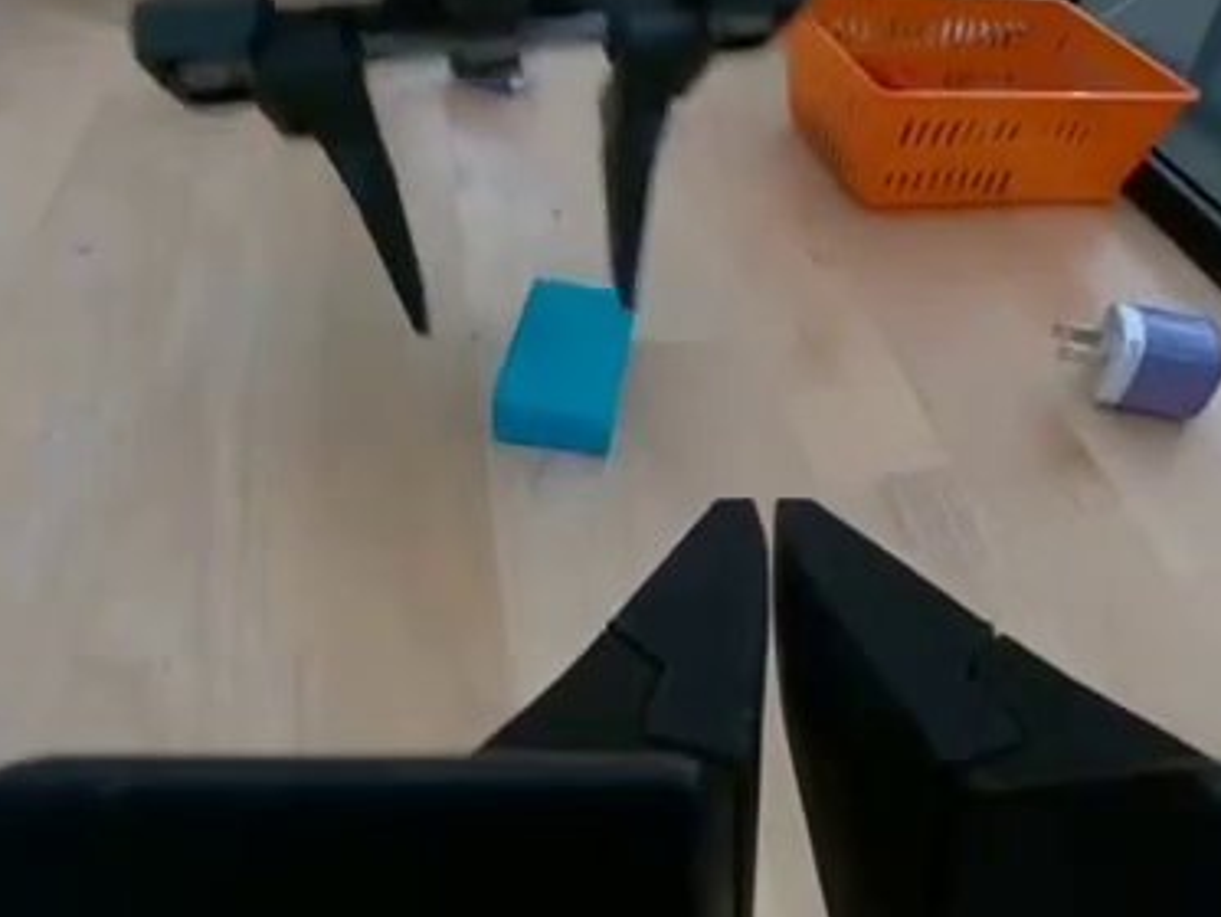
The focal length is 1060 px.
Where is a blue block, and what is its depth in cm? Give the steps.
Pixel: (564, 368)
Edges: (507, 356), (623, 377)
Size in the image = √((623 - 507)² + (377 - 356)²) = 118 px
True size ≈ 3.4 cm
Depth = focal length × true size / size in the image = 1060 × 3.4 / 118 = 30.5 cm
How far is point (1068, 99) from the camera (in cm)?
42.2
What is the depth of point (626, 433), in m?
0.32
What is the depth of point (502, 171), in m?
0.43
